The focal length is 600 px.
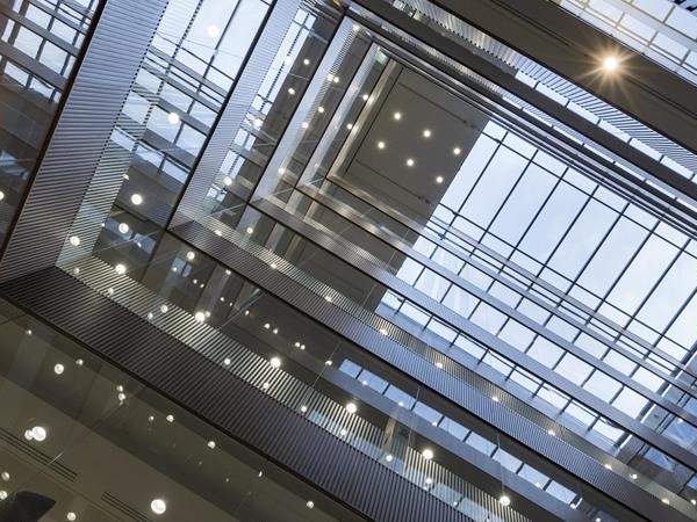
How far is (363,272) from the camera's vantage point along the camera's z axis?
39.8ft

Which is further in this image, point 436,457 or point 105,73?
point 436,457

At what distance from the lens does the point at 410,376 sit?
941 centimetres

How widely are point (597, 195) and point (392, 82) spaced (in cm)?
777

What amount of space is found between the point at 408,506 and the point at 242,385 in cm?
237

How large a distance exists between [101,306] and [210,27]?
14.1 ft

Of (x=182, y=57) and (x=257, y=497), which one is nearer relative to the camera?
(x=257, y=497)

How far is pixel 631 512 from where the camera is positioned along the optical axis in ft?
28.8

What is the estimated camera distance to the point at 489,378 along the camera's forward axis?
11.4m

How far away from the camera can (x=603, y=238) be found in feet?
62.8

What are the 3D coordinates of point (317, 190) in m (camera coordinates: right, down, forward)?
(-0.76, -1.75, 14.91)

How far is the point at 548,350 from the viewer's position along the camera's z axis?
45.5 feet

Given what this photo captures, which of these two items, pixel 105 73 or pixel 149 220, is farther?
pixel 149 220

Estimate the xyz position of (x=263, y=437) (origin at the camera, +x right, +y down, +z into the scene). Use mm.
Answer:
(-916, 1910, 6484)

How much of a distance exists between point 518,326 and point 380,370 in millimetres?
6175

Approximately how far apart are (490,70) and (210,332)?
5.92m

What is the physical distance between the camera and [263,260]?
422 inches

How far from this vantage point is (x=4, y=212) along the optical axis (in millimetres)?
6385

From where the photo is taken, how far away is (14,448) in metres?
5.02

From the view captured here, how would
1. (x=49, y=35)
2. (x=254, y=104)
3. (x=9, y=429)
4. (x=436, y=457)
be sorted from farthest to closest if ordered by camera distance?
1. (x=254, y=104)
2. (x=436, y=457)
3. (x=49, y=35)
4. (x=9, y=429)

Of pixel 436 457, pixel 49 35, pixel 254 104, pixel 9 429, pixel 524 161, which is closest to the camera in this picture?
pixel 9 429

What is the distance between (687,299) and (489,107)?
32.5 feet

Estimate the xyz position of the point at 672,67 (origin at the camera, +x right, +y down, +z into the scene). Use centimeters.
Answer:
(346, -207, 627)
